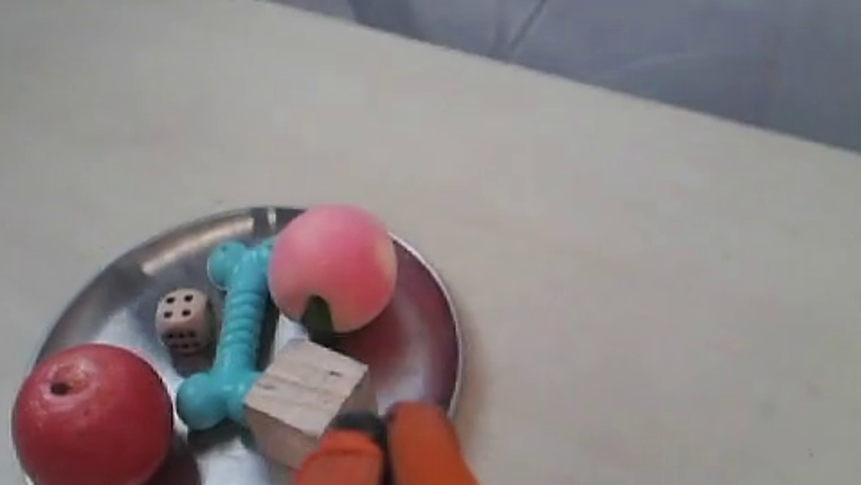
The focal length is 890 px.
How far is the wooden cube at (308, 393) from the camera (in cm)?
48.1
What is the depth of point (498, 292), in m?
0.57
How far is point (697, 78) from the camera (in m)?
0.81
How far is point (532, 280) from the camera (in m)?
0.58
